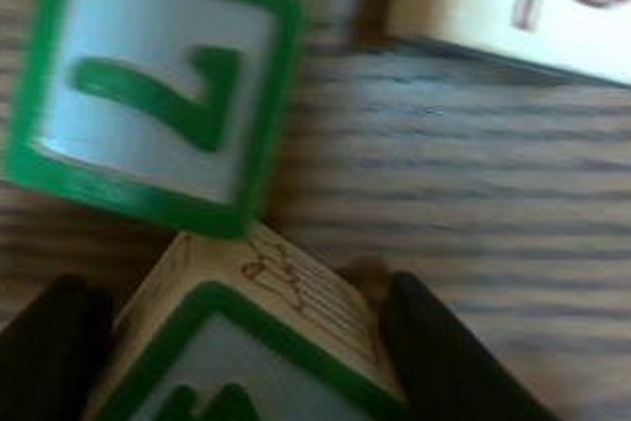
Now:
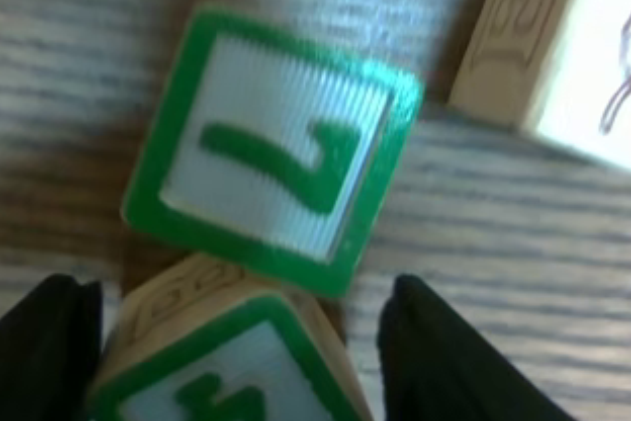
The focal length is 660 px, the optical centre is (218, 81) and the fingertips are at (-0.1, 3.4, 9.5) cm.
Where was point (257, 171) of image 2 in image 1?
[135, 108]
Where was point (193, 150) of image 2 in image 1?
[63, 90]
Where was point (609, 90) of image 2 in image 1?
out of view
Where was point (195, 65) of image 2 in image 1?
out of view
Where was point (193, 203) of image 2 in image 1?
[69, 148]
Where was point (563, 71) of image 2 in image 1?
out of view
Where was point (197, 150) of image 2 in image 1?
[67, 90]
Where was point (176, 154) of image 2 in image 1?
[47, 96]
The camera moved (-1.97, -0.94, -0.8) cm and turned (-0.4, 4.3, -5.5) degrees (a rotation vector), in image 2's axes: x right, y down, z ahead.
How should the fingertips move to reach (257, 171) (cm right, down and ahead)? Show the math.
Match in image 1: (135, 108)
Lens distortion: small
Without the rotation = (135, 108) rotated by (0.4, -4.3, 5.5) degrees = (82, 93)
Parallax in x = 82 − 257 = -175 px
Pixels from centre = 82 − 218 = -136 px
Depth = (focal length × move right − pixels from centre × move ahead) / parallax = (660 × (-1.97) − (-136) × (-0.8)) / (-175) = (-1300.2 − 108.8) / (-175) = -1409 / (-175) = 8.1 cm
Right of the camera = (x − centre x) × depth / focal length = (257 − 218) × 8.1 / 660 = 0.5 cm
Down from the camera = (y − centre y) × depth / focal length = (171 − 81) × 8.1 / 660 = 1.1 cm
From the fingertips = (right, down, depth) − fingertips = (0.5, 1.1, 8.1) − (-0.1, 3.4, 9.5) = (0.6, -2.3, -1.4) cm
Between the fingers? no
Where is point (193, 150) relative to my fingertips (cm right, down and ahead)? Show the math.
Match in image 1: (63, 90)
Lens distortion: small
Without the rotation = (63, 90) rotated by (0.4, -4.3, 5.5) degrees = (10, 68)
Parallax in x = 10 − 193 = -183 px
Pixels from centre = 10 − 218 = -208 px
Depth = (focal length × move right − pixels from centre × move ahead) / parallax = (660 × (-1.97) − (-208) × (-0.8)) / (-183) = (-1300.2 − 166.4) / (-183) = -1466.6 / (-183) = 8.0 cm
Right of the camera = (x − centre x) × depth / focal length = (193 − 218) × 8.0 / 660 = -0.3 cm
Down from the camera = (y − centre y) × depth / focal length = (150 − 81) × 8.0 / 660 = 0.8 cm
From the fingertips = (right, down, depth) − fingertips = (-0.3, 0.8, 8.0) − (-0.1, 3.4, 9.5) = (-0.2, -2.6, -1.5) cm
Between the fingers? no
